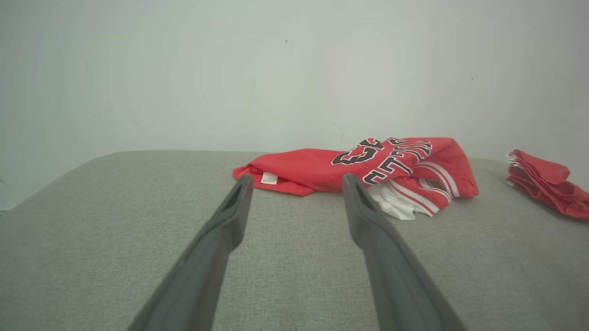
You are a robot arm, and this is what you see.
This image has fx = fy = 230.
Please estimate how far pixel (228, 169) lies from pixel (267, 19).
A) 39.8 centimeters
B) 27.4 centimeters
A) 39.8 centimeters
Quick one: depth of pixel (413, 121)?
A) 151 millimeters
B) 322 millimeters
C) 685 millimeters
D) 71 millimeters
C) 685 millimeters
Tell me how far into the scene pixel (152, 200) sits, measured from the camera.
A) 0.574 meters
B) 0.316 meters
B) 0.316 meters
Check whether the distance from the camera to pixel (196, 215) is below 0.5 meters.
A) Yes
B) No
A) Yes
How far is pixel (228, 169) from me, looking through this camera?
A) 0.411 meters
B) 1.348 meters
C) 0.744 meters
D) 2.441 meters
A) 0.411 meters
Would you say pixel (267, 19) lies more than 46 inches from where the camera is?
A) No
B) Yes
A) No
